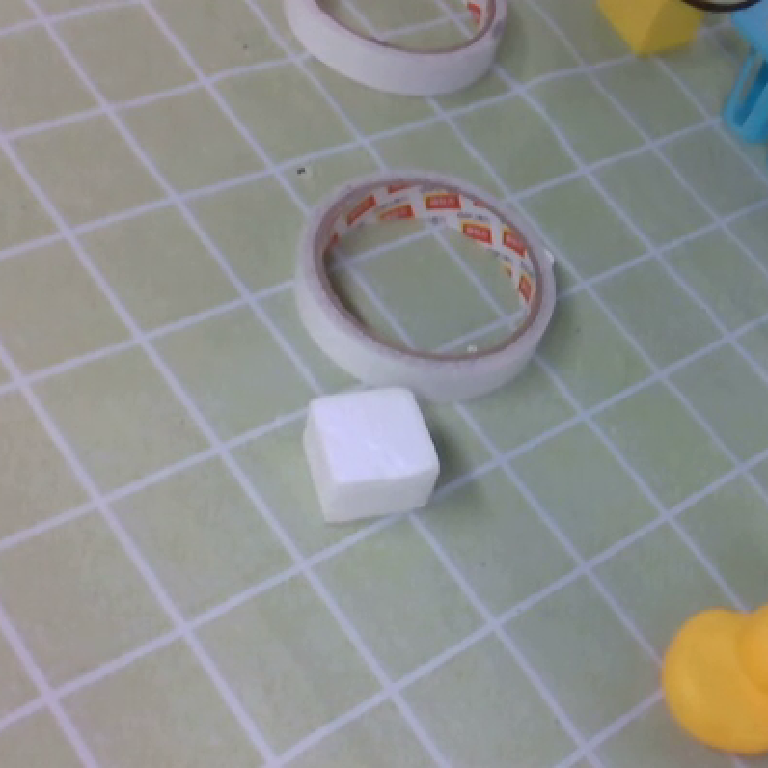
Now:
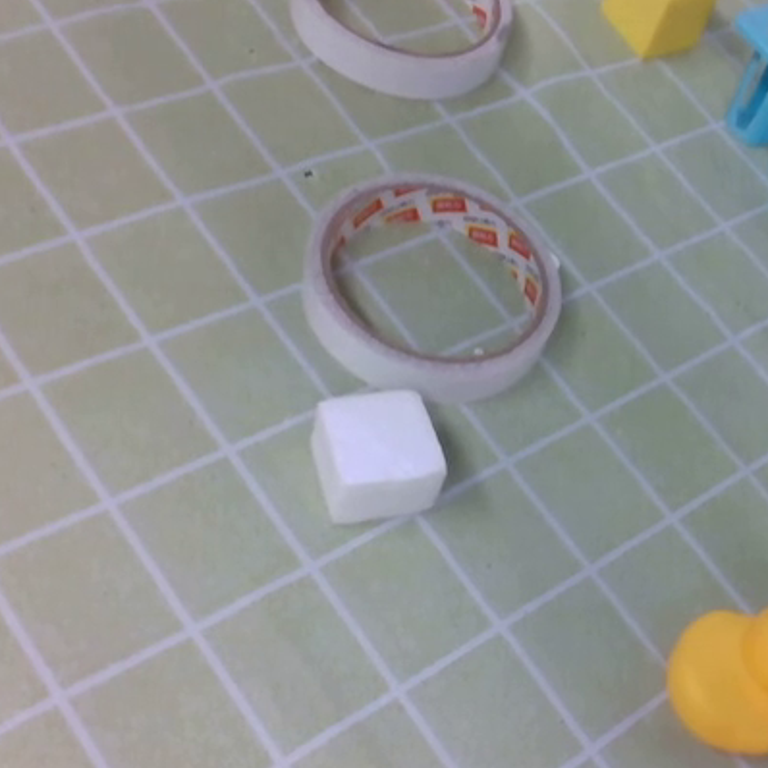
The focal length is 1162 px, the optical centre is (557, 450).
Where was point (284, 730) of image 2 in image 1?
[276, 730]
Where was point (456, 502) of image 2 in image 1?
[449, 500]
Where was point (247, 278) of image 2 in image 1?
[240, 276]
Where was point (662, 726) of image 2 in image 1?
[657, 725]
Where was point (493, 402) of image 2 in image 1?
[487, 399]
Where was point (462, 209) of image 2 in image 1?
[456, 205]
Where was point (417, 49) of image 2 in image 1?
[412, 45]
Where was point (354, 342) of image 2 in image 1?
[346, 339]
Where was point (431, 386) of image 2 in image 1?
[424, 384]
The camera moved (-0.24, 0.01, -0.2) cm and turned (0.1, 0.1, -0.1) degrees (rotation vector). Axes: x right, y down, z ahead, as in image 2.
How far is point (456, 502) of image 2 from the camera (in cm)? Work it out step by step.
Match in image 1: (449, 500)
Lens distortion: small
With the camera's turn undone = (449, 500) rotated by (-0.1, -0.1, 0.1) degrees = (447, 502)
Disparity in x = 447 - 456 = -9 px, too small to triangulate
Estimated depth ≈ 39.8 cm
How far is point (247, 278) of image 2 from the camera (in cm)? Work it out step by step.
Match in image 1: (240, 276)
Lens distortion: small
With the camera's turn undone = (240, 276) rotated by (-0.1, -0.1, 0.1) degrees = (238, 277)
Disparity in x = 238 - 247 = -9 px, too small to triangulate
Estimated depth ≈ 42.2 cm
